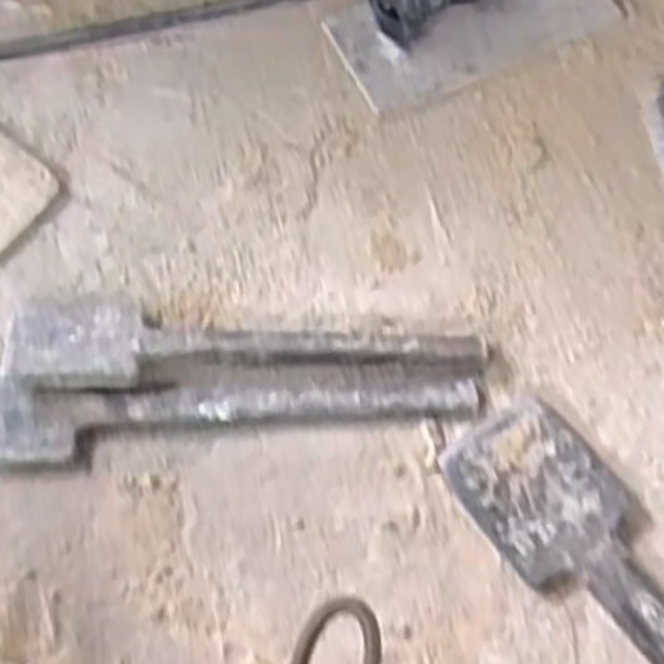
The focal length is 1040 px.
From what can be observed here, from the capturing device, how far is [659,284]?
64.1 cm

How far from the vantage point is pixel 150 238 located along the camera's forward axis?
653 mm

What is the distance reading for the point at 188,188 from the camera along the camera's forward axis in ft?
2.18

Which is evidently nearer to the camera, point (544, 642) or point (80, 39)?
point (544, 642)

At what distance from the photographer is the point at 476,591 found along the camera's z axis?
569 mm

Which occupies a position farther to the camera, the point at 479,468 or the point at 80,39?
the point at 80,39

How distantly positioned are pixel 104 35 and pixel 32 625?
0.39 m

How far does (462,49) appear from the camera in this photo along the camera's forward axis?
69.1cm

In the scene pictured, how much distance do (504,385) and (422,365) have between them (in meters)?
0.05

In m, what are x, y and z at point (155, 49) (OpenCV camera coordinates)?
(-0.119, -0.191, 0.706)

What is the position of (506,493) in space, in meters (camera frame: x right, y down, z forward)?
(0.097, 0.089, 0.580)

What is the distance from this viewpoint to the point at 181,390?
607 millimetres

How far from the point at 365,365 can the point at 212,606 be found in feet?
0.54

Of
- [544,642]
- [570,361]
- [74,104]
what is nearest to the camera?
[544,642]

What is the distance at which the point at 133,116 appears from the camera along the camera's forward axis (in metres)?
0.69

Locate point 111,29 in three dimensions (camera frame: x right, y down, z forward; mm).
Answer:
(-151, -207, 714)

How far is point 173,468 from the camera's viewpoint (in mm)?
594

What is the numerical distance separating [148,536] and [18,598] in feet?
0.26

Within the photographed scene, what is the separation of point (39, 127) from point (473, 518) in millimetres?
373

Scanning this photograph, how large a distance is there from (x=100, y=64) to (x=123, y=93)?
0.03 m

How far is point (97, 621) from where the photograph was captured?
561 mm

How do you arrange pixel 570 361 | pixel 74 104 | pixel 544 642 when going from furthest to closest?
pixel 74 104 → pixel 570 361 → pixel 544 642
